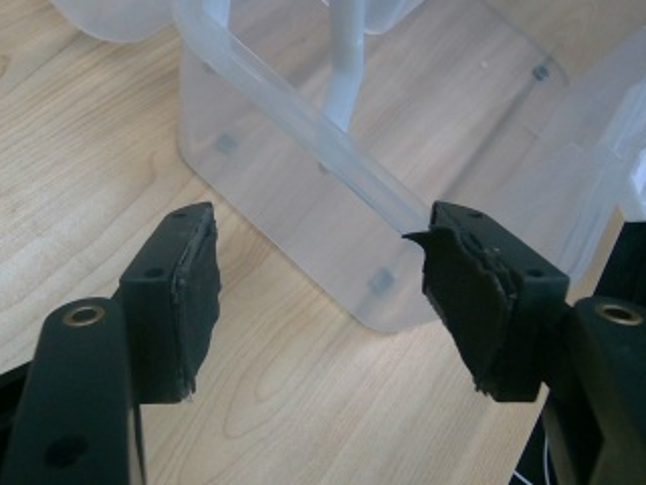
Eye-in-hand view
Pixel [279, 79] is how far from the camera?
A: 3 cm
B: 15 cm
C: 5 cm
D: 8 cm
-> B
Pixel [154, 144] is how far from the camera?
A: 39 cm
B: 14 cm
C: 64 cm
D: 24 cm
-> D
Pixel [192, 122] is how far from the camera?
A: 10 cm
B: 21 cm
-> B
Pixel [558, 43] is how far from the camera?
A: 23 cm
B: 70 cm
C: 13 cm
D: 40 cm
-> D
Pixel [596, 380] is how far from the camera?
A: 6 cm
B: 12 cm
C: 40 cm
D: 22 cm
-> A
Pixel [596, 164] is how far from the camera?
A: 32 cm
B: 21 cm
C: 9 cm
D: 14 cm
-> B
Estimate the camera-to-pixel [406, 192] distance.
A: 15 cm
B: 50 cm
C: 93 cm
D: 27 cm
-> A
